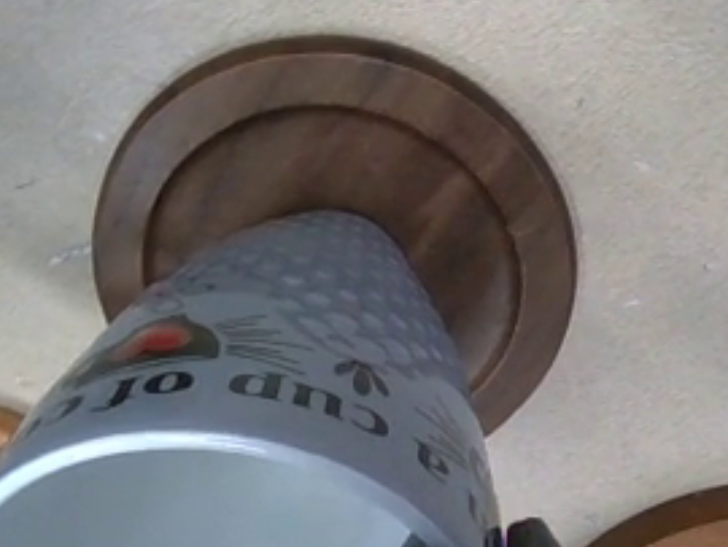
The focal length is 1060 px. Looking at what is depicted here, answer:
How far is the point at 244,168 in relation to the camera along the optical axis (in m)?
0.194

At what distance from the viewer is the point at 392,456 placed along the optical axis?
11.9 centimetres

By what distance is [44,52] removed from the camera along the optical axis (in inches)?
7.62

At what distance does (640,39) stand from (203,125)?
7.6 centimetres

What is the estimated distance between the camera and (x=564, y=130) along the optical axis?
0.192 m

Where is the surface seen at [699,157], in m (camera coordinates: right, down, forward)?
(0.061, -0.021, 0.192)

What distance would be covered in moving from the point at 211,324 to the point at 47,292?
9.1 cm

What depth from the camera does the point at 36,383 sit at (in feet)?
0.737

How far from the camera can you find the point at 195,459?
0.544 feet

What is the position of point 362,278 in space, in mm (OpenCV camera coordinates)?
(0, 1, 162)

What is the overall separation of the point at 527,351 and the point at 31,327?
0.098m

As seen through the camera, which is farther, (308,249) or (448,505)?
(308,249)

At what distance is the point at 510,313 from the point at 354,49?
0.056 m

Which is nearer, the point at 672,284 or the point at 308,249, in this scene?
the point at 308,249

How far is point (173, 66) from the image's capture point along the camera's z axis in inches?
7.58

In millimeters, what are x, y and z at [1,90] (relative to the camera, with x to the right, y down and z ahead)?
(-62, -31, 197)

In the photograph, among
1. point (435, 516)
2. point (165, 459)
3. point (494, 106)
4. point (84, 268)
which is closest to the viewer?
point (435, 516)

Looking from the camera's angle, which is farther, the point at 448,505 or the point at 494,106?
the point at 494,106

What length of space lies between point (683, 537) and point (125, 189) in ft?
0.435

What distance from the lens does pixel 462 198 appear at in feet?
0.633

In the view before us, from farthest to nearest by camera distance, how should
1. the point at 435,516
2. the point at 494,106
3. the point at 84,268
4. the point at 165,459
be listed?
the point at 84,268
the point at 494,106
the point at 165,459
the point at 435,516

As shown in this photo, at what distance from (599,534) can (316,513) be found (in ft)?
0.289

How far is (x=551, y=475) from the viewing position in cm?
22.6
